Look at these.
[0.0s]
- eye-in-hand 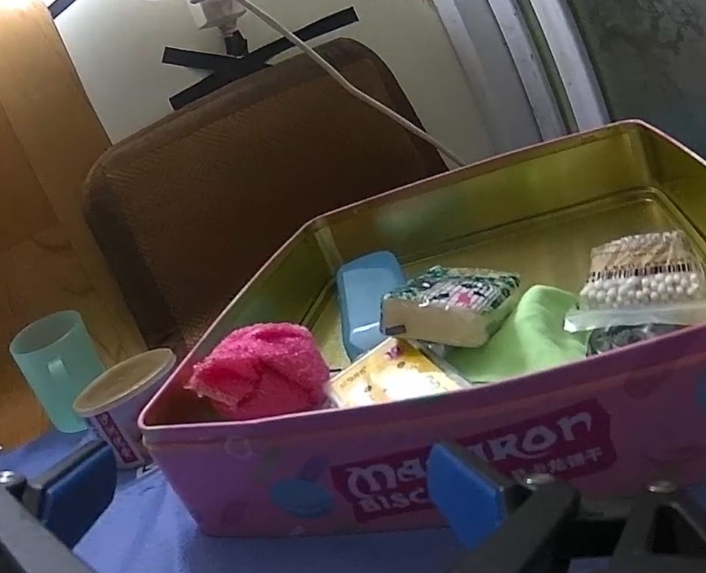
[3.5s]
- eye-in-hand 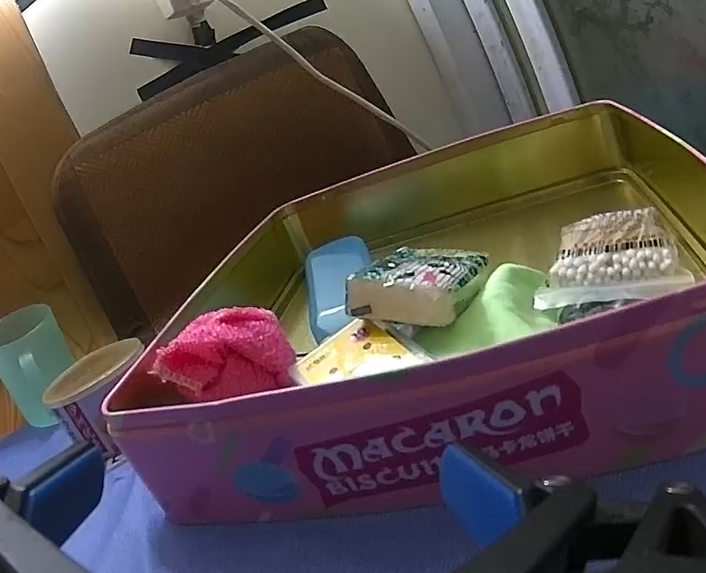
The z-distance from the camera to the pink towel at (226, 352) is 27.5 cm.
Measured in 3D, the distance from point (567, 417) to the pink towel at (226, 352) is 16.7 cm.
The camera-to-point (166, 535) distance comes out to 24.4 cm.
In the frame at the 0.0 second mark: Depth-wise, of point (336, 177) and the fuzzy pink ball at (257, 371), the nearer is the fuzzy pink ball at (257, 371).
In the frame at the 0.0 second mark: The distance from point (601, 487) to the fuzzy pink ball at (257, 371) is 17.0 cm.
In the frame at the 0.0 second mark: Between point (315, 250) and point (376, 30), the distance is 29.8 cm.
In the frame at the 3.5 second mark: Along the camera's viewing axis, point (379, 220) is 48.4 cm out.
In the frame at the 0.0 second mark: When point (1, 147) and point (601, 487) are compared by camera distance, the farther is point (1, 147).
